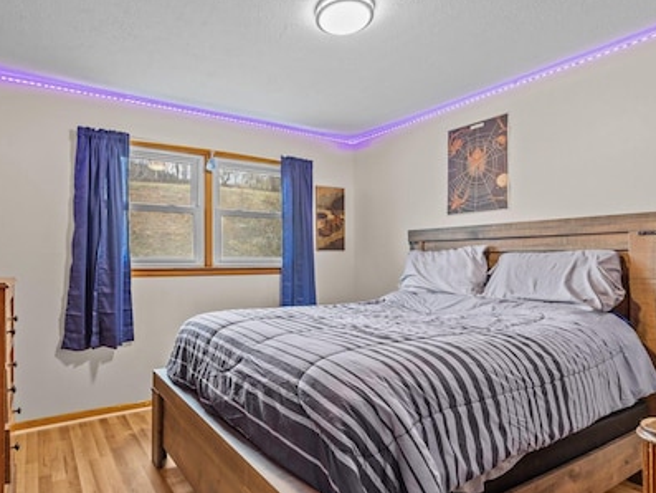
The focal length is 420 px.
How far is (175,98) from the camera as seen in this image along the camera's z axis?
10.3ft

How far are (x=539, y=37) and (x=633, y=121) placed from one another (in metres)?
0.74

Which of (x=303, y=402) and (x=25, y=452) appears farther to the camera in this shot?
(x=25, y=452)

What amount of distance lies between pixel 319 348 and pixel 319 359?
0.12 m

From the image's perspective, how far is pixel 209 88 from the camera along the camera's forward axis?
118 inches

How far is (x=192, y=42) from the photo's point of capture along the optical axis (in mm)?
2359

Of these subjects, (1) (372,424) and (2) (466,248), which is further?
(2) (466,248)

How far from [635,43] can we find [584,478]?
7.79ft

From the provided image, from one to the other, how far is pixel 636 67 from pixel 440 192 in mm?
1429

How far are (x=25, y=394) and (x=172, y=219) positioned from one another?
1.65 meters

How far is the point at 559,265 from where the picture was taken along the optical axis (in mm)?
2726

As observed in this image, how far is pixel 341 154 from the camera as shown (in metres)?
4.50

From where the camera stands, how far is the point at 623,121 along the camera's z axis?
278 cm

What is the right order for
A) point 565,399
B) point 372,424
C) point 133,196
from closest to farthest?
point 372,424 → point 565,399 → point 133,196

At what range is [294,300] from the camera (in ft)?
12.9

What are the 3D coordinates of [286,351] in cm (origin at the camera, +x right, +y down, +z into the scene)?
(-17, 39, 157)

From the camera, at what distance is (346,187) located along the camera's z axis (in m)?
4.51

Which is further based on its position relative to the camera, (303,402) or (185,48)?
(185,48)

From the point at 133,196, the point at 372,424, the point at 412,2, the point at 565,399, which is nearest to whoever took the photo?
the point at 372,424

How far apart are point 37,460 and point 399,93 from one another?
11.4 ft

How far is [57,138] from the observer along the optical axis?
277cm

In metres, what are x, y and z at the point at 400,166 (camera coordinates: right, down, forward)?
(0.64, -0.75, 4.09)

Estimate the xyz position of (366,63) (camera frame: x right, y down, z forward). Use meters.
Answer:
(0.22, -1.19, 2.82)
